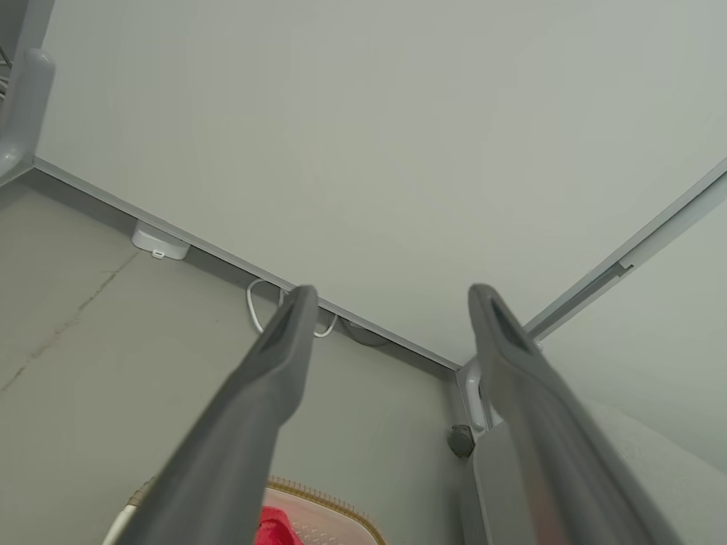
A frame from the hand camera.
The surface at (206,36) appears at a camera distance of 57 cm.
The distance from the camera to the surface at (374,227) is 74 cm.
Comparing how far the surface at (330,410) and the surface at (618,47) are from the camera, the farther is the surface at (330,410).
The surface at (121,174) has a depth from the camera of 70 cm.
Measured from the camera, the surface at (113,75) is 61 cm away.
From the lens, the surface at (365,70) is about 59 cm away.
